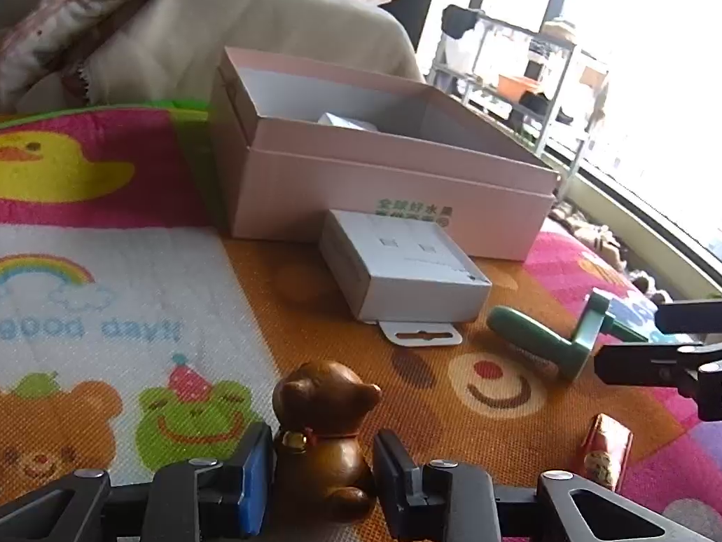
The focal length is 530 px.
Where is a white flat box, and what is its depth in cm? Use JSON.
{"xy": [403, 266], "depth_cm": 23.5}
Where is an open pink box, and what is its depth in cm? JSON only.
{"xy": [375, 181], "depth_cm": 26.8}
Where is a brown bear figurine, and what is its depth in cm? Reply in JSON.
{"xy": [327, 439], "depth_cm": 13.7}
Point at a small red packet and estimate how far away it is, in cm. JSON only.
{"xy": [607, 451], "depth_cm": 17.0}
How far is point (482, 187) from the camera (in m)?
0.288
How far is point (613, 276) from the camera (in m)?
0.354
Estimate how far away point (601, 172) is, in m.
2.130
